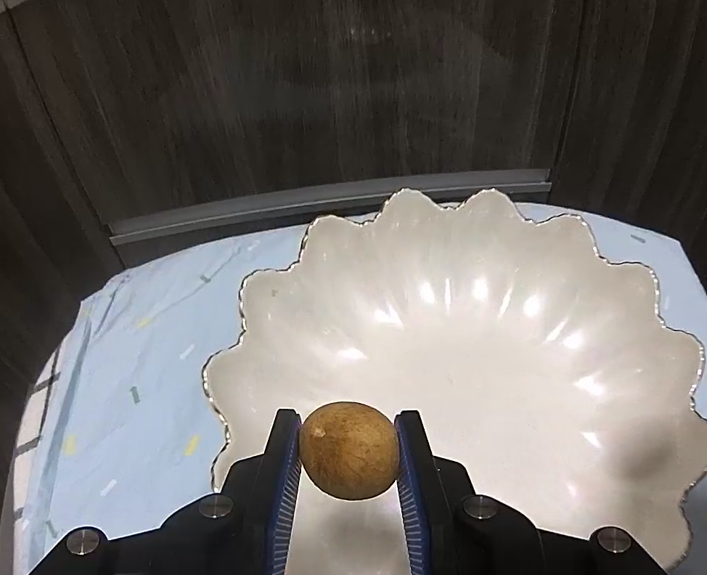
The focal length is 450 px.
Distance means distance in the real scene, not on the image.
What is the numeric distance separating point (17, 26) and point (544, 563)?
1.790 ft

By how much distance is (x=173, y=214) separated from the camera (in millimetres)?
520

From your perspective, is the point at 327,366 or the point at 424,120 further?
the point at 424,120

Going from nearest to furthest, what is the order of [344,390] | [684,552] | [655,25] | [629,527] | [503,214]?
[684,552]
[629,527]
[344,390]
[503,214]
[655,25]

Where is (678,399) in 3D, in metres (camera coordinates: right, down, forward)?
(0.195, 0.064, 0.209)

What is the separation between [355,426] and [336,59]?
1.313ft

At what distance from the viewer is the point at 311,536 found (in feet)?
0.650

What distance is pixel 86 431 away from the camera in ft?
0.872

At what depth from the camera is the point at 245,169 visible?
0.492 m

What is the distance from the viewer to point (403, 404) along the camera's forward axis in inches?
10.74

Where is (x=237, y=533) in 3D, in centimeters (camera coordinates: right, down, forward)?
(-2.0, 4.3, 6.8)

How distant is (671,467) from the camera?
0.187 meters

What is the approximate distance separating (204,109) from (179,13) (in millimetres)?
111

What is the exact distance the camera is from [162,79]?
1.286ft

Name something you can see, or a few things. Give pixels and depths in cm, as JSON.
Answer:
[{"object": "round tan longan", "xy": [347, 451], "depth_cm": 10.2}, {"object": "white scalloped bowl", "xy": [469, 340], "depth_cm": 30.3}, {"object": "pale blue speckled cloth", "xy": [120, 420], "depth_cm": 27.3}]

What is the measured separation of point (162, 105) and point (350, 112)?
0.203m

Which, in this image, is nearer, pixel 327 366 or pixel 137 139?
pixel 327 366

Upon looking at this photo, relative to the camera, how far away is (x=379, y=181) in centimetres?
52.5
